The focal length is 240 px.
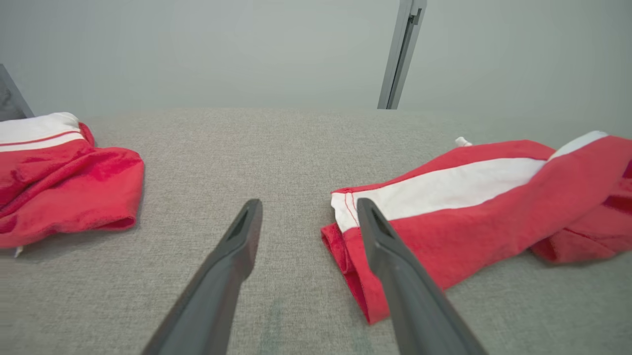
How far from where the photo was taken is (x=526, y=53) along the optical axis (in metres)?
0.64

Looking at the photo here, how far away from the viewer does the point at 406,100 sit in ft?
2.32

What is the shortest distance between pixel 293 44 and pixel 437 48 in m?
0.37

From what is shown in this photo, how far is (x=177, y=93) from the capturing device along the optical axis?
61.9 centimetres

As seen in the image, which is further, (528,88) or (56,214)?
(528,88)

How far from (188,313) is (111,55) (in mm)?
729

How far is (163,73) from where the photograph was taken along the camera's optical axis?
1.923 feet

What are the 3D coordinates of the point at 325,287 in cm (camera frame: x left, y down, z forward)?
(-0.7, 7.5, 15.8)

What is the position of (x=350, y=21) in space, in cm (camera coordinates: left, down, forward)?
(-8.2, -34.7, 55.8)

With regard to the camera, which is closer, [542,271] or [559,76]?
[542,271]

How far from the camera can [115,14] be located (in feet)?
1.64

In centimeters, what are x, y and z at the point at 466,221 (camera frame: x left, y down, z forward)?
(-9.2, 3.0, 14.8)

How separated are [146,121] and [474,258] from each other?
1.332 ft

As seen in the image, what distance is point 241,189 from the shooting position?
222 millimetres

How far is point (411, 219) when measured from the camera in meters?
0.16

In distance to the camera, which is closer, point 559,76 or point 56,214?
point 56,214

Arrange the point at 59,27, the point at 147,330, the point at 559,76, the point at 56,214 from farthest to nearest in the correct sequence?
the point at 559,76
the point at 59,27
the point at 56,214
the point at 147,330

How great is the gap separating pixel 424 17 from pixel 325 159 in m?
0.53

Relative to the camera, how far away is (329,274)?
0.539 ft

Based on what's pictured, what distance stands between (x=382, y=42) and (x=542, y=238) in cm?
56.8

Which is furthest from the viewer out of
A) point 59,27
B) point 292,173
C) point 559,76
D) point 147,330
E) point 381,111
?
point 559,76

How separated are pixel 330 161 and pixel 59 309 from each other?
0.23m

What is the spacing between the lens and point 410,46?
1.992 feet
